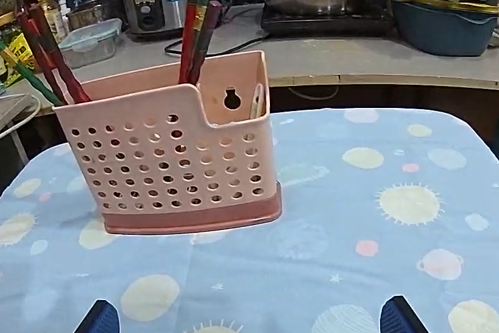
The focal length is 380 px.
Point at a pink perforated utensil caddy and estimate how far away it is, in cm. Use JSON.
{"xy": [168, 157], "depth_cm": 31.4}
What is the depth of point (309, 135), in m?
0.474
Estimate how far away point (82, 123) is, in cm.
29.8
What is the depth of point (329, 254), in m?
0.314
